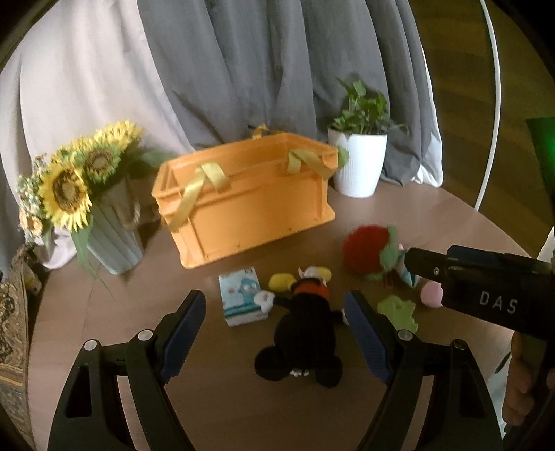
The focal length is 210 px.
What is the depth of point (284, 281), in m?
0.277
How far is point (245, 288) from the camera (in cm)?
26.0
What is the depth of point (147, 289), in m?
0.304
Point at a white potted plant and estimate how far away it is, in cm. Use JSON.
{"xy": [361, 153], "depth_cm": 39.0}
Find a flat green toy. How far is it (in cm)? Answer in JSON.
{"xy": [399, 311], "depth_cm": 19.9}
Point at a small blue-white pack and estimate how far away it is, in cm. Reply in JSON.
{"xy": [241, 300], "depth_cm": 24.7}
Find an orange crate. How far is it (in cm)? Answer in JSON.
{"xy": [243, 205], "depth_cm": 30.9}
